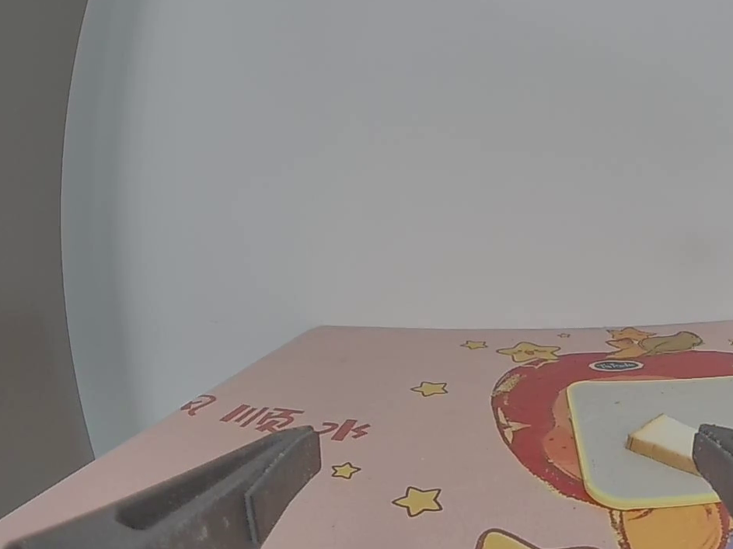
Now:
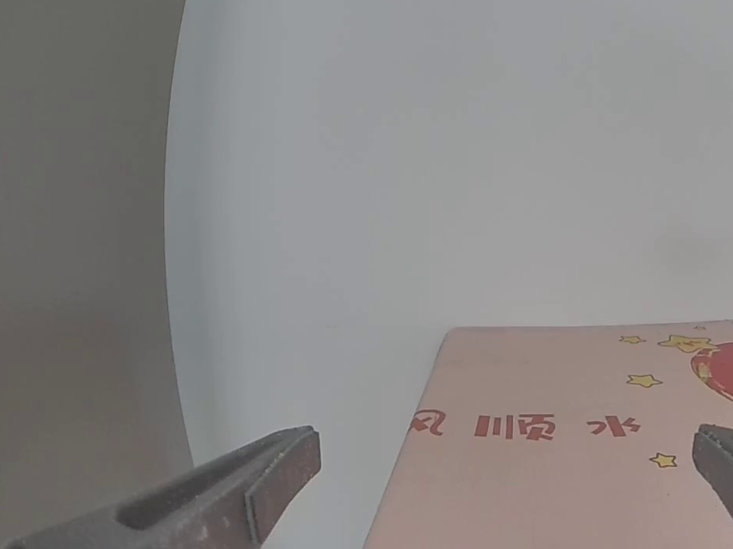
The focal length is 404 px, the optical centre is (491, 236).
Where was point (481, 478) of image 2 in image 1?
[185, 452]
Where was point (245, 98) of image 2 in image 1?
[148, 111]
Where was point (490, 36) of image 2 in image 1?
[355, 41]
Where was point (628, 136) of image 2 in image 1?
[490, 133]
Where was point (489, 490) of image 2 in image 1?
[180, 461]
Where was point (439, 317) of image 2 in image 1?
[304, 315]
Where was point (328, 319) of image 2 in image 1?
[212, 314]
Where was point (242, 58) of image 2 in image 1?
[147, 74]
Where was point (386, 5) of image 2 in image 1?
[265, 18]
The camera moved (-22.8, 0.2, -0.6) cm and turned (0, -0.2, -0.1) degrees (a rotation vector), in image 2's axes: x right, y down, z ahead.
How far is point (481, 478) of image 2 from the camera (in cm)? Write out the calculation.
In image 1: (185, 452)
Lens distortion: too large to triangulate
Estimated depth: about 24.9 cm
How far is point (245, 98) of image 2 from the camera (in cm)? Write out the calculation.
In image 1: (148, 111)
Lens distortion: too large to triangulate
Estimated depth: about 63.2 cm
